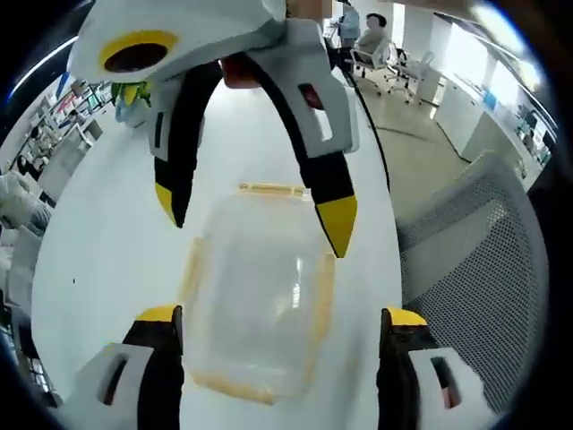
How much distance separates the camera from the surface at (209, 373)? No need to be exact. I'd say 6 inches.
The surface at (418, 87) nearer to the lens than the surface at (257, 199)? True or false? False
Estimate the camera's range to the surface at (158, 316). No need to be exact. Depth: 3 inches.
